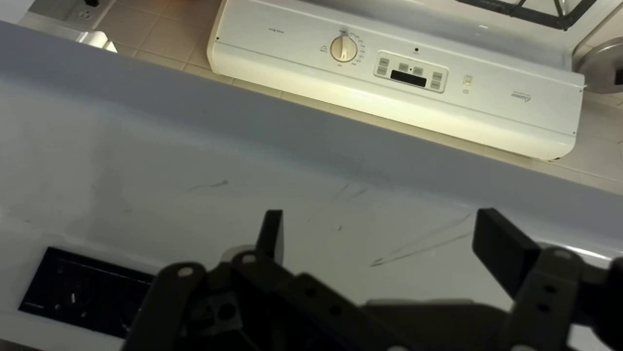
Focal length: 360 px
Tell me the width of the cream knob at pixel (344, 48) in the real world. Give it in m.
0.057 metres

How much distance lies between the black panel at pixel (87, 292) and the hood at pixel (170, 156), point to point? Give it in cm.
16.3 centimetres

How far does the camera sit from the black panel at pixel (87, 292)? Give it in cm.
28.2 centimetres

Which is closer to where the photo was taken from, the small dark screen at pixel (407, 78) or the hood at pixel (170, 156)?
the hood

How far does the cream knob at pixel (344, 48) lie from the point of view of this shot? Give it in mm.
725 millimetres

